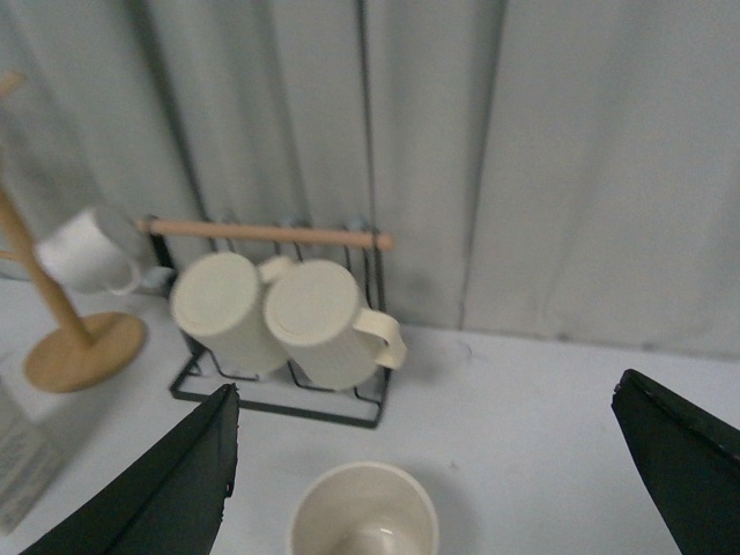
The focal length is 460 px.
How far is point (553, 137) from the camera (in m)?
0.35
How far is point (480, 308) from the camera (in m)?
0.51
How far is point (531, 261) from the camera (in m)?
0.44
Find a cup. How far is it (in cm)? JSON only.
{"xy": [365, 508], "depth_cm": 35.8}
